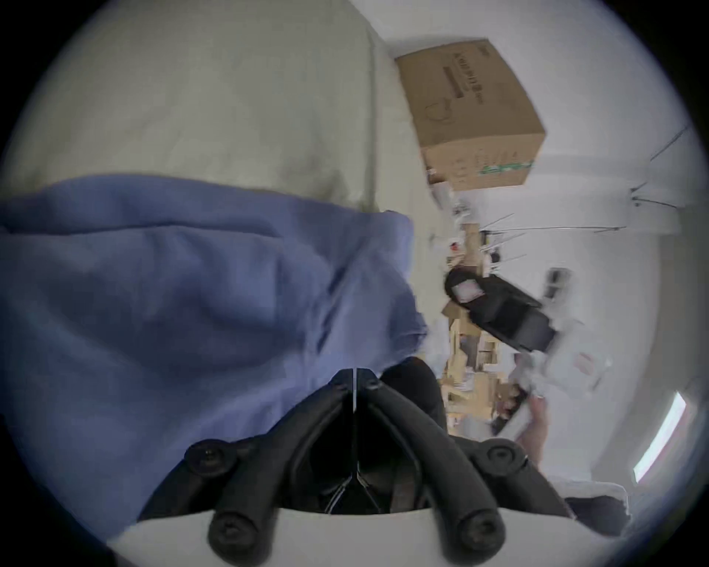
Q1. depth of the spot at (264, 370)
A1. 111 millimetres.

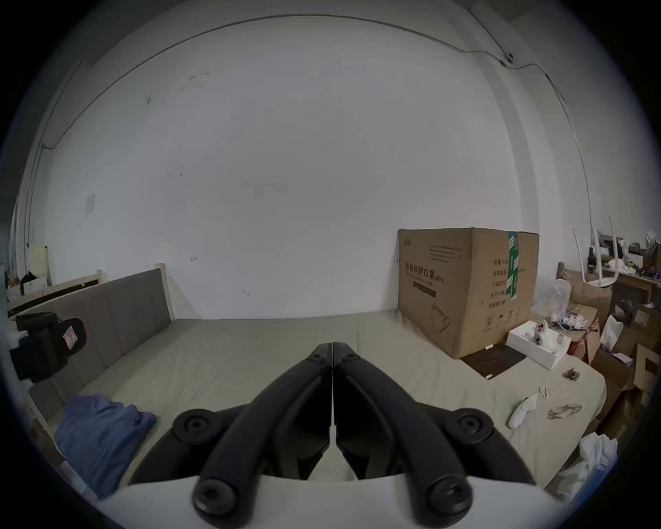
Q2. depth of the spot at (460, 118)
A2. 1006 millimetres.

